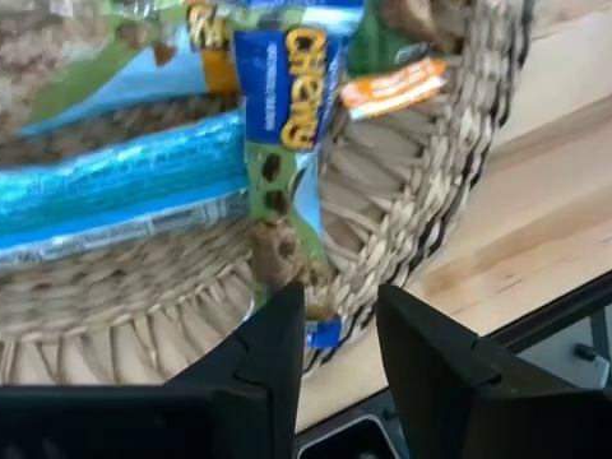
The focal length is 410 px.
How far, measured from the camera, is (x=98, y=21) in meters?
0.112

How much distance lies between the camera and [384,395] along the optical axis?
0.217 meters

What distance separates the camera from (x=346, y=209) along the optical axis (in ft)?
0.610

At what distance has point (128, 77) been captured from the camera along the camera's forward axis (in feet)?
0.398

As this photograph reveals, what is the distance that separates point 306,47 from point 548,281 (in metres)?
0.206

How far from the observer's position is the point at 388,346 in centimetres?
9.4

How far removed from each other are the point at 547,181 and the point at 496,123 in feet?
0.176

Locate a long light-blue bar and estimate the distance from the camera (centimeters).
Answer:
[64, 204], 12.7 centimeters

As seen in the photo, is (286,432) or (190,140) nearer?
(286,432)

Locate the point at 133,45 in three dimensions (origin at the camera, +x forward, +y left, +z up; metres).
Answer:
(0.116, 0.049, 0.052)

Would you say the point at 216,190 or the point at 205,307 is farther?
the point at 205,307

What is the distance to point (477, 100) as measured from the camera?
0.593 ft

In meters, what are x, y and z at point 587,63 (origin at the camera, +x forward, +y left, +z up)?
(0.199, -0.138, 0.081)

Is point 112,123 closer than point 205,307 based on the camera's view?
Yes

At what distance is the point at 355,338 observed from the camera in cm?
20.7

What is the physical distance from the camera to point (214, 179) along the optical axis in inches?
5.38

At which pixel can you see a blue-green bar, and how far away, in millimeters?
[283, 121], 123 millimeters

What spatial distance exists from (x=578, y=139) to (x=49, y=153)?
241mm

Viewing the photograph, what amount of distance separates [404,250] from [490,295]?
7.1 centimetres
